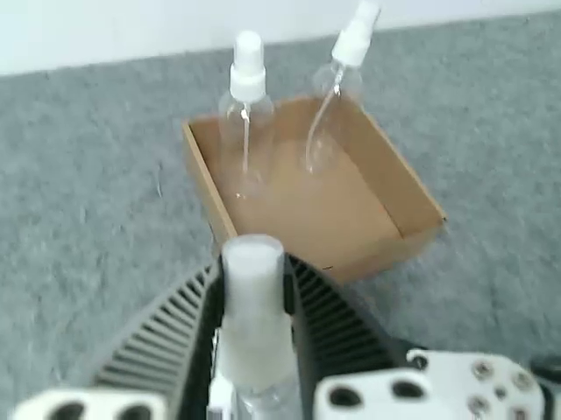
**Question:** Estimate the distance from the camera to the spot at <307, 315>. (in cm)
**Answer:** 10.1

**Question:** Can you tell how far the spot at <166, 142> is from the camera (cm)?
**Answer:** 32.3

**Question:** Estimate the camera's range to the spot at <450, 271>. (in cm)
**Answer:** 28.5

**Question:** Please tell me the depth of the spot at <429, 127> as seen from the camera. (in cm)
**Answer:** 35.7

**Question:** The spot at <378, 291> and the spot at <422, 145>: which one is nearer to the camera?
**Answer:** spot at <378, 291>

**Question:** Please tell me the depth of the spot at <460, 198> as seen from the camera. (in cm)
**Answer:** 31.6

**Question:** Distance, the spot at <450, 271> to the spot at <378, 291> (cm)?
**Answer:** 5.7

